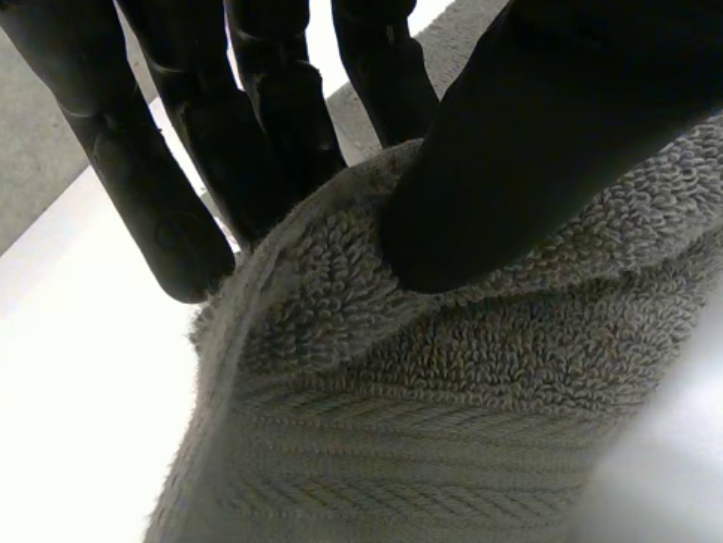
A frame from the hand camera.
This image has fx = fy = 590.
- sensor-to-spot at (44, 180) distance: 61 centimetres.
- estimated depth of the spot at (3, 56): 56 centimetres.
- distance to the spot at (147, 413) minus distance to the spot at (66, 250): -22 centimetres.
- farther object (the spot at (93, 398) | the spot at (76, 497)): The spot at (93, 398).
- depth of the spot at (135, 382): 29 centimetres.
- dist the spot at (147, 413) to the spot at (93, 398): 5 centimetres.
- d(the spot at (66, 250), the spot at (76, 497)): 29 centimetres.
